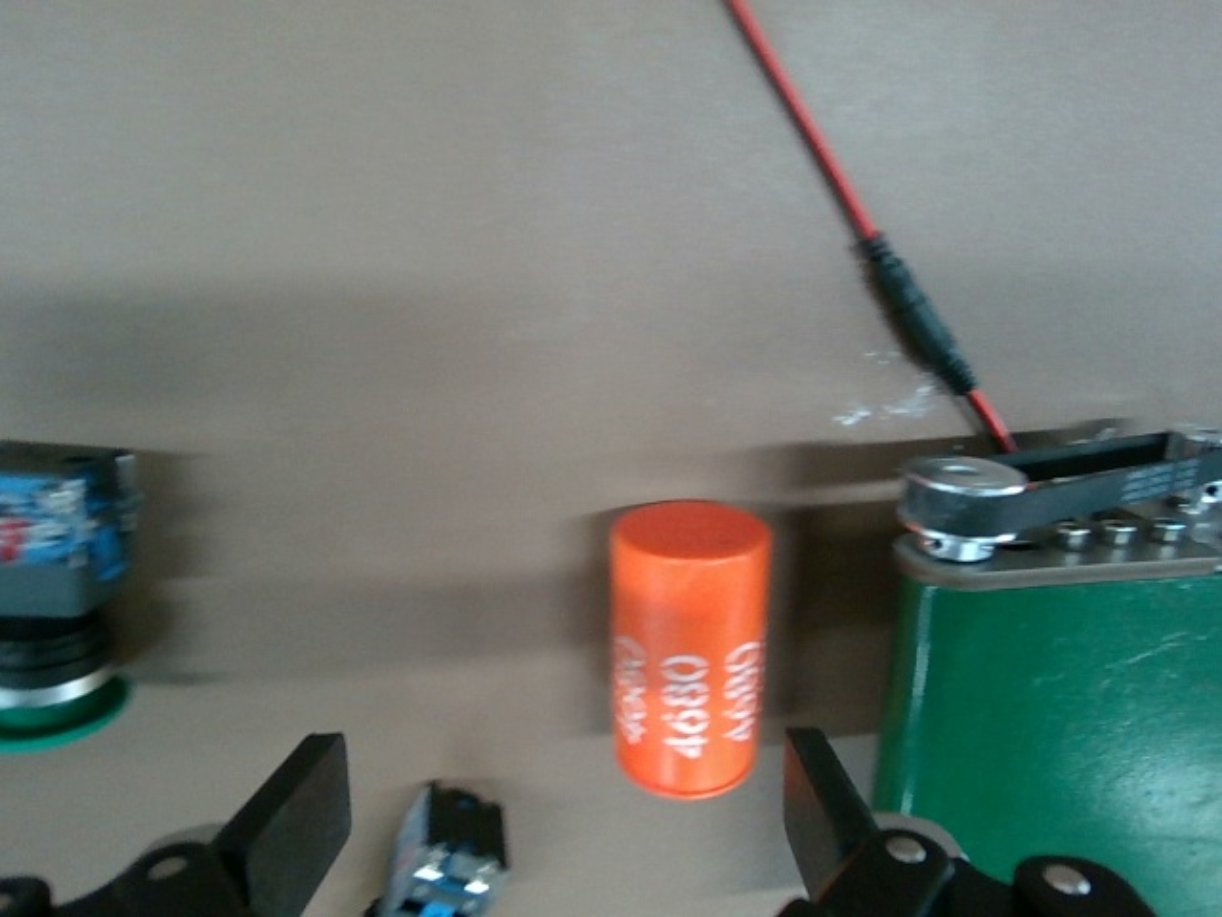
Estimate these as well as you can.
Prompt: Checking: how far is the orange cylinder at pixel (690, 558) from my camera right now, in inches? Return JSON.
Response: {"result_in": 7.9}

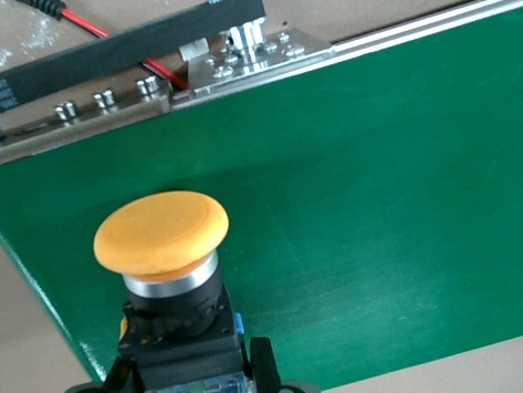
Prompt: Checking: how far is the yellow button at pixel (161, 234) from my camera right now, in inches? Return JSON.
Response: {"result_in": 4.8}

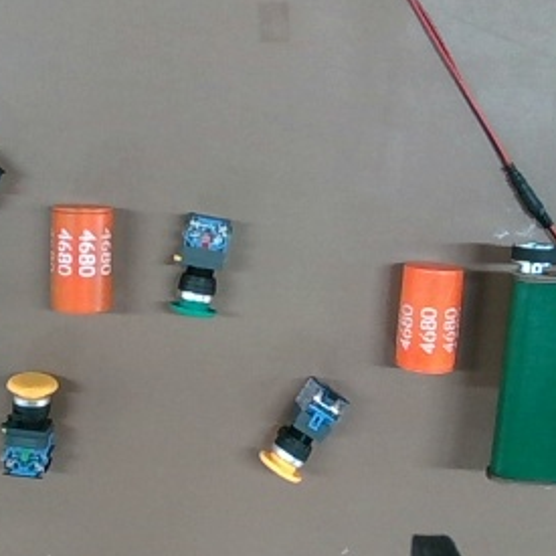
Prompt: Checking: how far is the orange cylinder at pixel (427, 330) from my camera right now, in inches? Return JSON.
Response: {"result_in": 23.2}

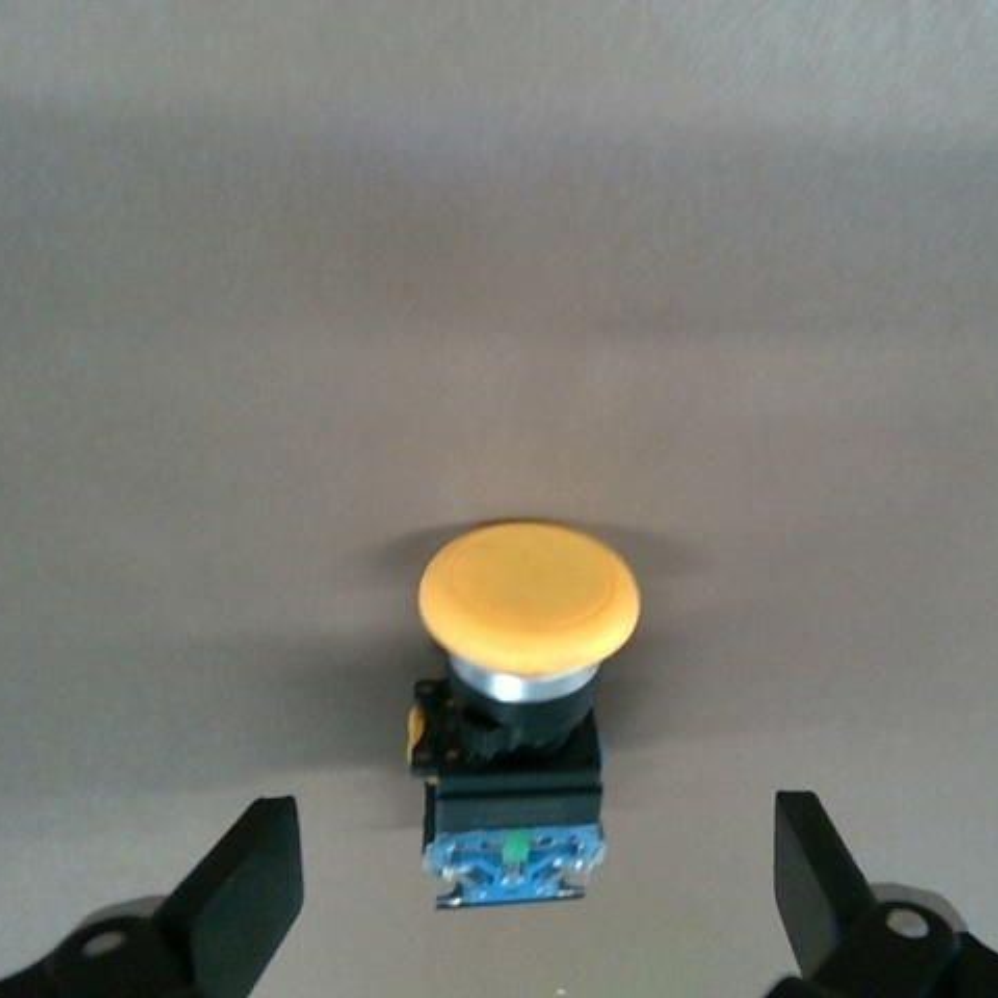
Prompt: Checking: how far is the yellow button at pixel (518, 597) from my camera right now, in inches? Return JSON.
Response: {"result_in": 5.5}

